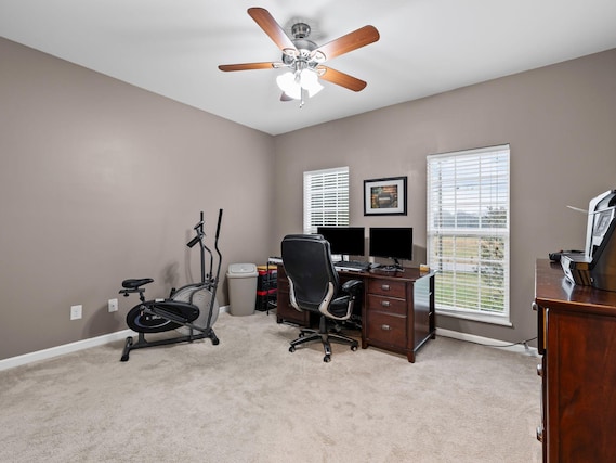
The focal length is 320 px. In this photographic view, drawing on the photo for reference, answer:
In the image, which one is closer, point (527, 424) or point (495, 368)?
point (527, 424)

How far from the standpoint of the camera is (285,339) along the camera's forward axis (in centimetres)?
341

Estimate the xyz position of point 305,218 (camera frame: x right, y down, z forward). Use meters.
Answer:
(-0.04, -0.19, 4.79)

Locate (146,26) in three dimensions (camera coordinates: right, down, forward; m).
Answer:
(-1.23, -1.56, 2.42)

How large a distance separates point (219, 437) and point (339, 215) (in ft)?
10.1

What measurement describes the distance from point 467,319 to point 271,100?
324cm

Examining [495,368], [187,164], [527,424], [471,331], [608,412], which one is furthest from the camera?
[187,164]

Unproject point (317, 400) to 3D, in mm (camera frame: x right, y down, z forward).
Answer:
(67, 1179, 2236)

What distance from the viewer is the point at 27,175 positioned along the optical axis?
2722mm

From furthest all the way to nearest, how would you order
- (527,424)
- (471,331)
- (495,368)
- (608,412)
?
(471,331) → (495,368) → (527,424) → (608,412)

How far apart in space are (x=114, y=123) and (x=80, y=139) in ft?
1.24

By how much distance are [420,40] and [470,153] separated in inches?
51.6

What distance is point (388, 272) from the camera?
10.6ft

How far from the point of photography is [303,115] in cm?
426

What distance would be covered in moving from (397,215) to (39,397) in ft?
12.0

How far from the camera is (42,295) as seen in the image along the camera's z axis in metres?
2.82

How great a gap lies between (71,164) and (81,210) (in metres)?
0.44

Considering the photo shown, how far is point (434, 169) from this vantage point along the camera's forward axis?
3.59 m

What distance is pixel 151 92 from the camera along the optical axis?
3564 mm

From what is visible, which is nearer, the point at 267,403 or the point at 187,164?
the point at 267,403

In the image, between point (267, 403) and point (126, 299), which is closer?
point (267, 403)

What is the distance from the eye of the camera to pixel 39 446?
1758 mm

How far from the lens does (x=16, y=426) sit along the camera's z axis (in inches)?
75.3
